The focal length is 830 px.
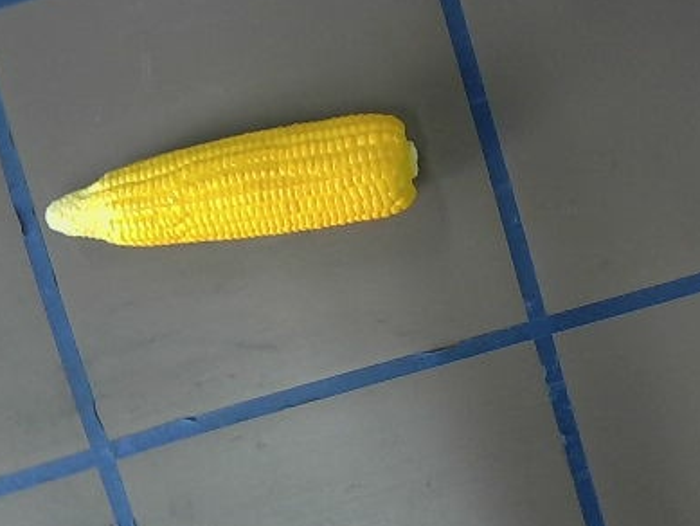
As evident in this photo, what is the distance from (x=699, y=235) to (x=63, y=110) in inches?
13.08

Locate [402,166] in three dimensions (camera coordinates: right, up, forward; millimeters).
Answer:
(24, 45, 384)

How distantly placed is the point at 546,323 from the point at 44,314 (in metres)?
0.261

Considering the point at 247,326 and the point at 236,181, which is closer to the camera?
the point at 236,181

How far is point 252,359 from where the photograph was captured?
0.439 meters

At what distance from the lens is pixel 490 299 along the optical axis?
0.428 meters

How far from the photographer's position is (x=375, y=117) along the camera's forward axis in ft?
1.285

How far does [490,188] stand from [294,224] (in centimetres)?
10.4

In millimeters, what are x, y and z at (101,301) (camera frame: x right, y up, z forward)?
(-129, -20, 442)

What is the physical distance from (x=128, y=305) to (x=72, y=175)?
0.238ft

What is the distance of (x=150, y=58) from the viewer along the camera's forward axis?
0.430m

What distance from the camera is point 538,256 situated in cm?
42.4

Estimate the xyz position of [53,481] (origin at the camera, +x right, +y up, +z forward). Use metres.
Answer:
(-0.156, -0.115, 0.450)

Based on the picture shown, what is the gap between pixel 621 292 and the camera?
1.387 ft

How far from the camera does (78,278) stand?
0.442 m

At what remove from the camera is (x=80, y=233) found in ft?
1.370

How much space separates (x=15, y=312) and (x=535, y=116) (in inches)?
11.33

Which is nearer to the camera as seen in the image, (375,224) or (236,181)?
(236,181)

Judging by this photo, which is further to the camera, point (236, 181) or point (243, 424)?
point (243, 424)

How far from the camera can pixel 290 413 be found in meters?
0.439

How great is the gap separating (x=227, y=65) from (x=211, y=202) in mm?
82
